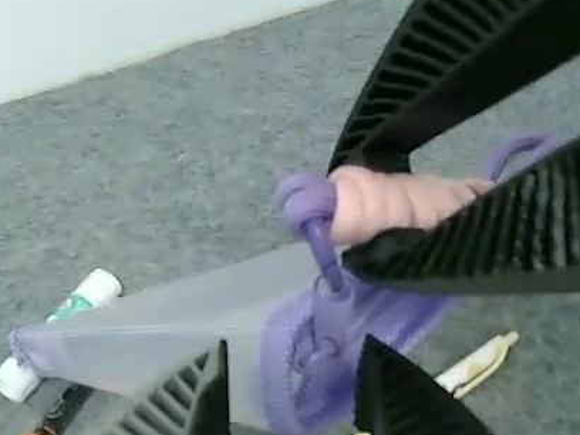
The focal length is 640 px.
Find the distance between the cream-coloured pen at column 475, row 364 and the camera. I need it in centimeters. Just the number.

33.2

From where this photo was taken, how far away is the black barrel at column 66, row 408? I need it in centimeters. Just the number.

30.4

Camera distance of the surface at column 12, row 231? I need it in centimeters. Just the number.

39.7

